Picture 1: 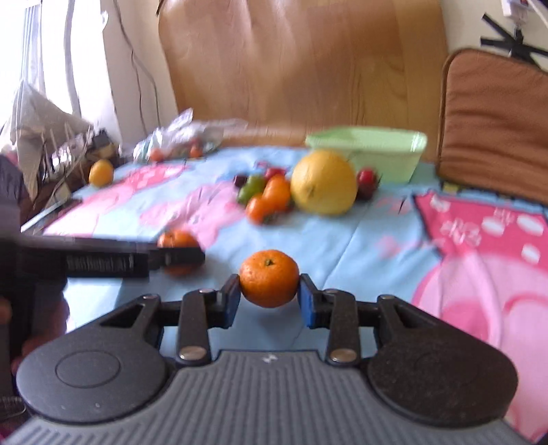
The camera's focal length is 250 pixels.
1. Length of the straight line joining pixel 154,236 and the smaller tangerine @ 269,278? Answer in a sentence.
The segment joining pixel 154,236 and the smaller tangerine @ 269,278 has a length of 18.8 centimeters.
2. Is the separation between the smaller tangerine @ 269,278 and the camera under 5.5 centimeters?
No.
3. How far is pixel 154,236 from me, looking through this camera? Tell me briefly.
The photo places pixel 154,236 at a depth of 26.8 centimeters.
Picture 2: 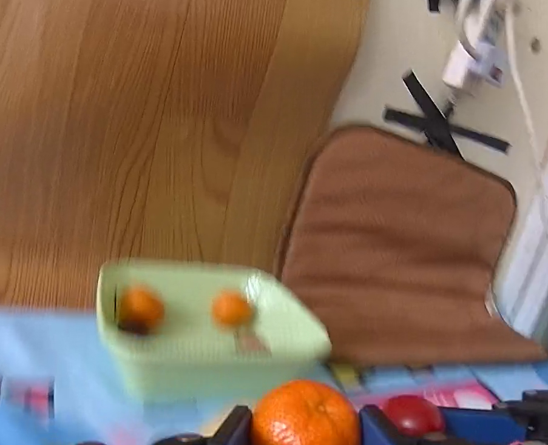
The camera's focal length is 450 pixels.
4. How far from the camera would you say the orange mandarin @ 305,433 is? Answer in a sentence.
The estimated depth of the orange mandarin @ 305,433 from the camera is 12.5 centimeters.
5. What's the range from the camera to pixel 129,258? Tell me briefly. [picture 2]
The photo places pixel 129,258 at a depth of 46.9 centimeters.
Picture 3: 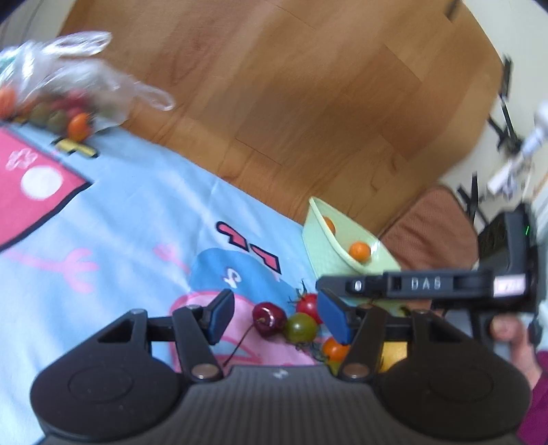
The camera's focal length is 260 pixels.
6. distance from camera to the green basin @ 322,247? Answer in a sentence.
The green basin @ 322,247 has a depth from the camera of 29.8 centimeters.
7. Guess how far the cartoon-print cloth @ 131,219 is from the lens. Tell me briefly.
The cartoon-print cloth @ 131,219 sits 18.0 centimeters from the camera.
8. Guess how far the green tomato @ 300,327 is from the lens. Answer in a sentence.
The distance from the camera to the green tomato @ 300,327 comes out to 18.7 centimeters.
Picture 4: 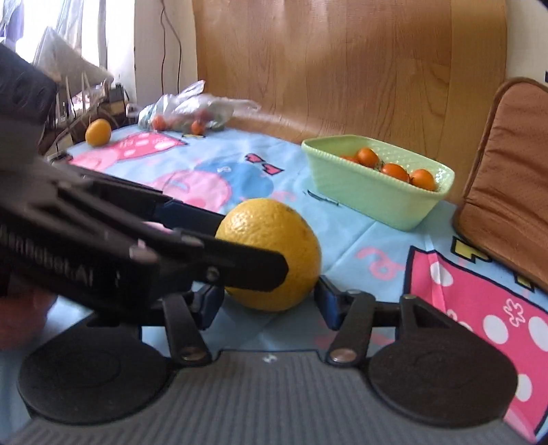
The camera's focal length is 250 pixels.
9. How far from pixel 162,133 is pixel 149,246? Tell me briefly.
The distance from pixel 149,246 to pixel 162,133 is 54.7 centimeters.
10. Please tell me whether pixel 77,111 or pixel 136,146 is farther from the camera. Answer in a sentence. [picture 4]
From the camera's viewpoint, the farther of pixel 77,111 and pixel 136,146 is pixel 77,111.
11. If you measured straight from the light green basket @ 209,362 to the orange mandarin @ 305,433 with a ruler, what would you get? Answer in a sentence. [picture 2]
distance from the light green basket @ 209,362 to the orange mandarin @ 305,433 is roughly 17.2 centimeters
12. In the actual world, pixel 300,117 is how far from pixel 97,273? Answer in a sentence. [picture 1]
The vector from pixel 300,117 to pixel 97,273 has a length of 53.7 centimeters.
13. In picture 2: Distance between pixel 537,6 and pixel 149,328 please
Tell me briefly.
distance from pixel 537,6 to pixel 149,328 is roughly 69.4 centimeters
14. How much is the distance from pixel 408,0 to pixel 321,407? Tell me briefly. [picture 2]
Straight-line distance, pixel 408,0 to pixel 321,407: 50.9 centimeters.
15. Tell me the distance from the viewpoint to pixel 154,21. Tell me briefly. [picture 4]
The depth of pixel 154,21 is 59.2 centimeters.
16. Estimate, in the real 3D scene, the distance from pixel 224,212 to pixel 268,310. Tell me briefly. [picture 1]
From pixel 224,212 to pixel 268,310 it is 16.0 centimeters.
